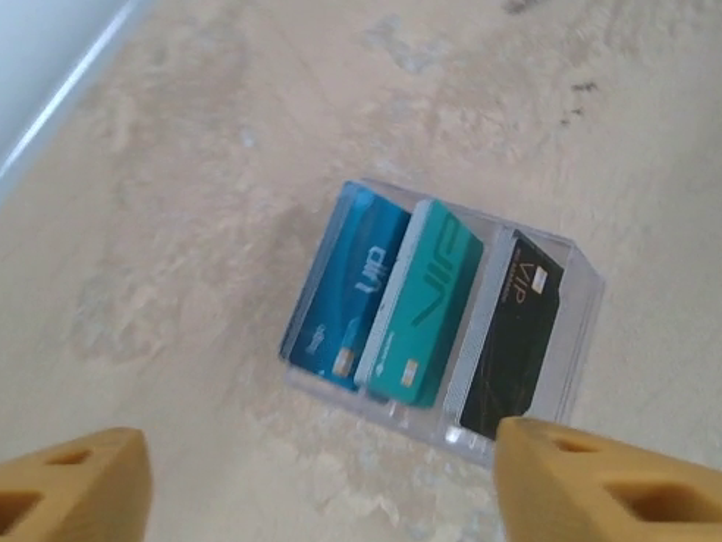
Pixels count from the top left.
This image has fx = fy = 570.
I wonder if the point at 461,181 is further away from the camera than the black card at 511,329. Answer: Yes.
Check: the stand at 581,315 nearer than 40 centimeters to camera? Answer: Yes.
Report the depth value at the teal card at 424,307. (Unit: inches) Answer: Depth: 10.3 inches.
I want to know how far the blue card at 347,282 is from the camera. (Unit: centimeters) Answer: The blue card at 347,282 sits about 25.7 centimeters away.
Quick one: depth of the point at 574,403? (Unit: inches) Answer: Approximately 11.1 inches.
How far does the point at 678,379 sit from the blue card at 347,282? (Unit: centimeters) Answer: That's roughly 15.9 centimeters.
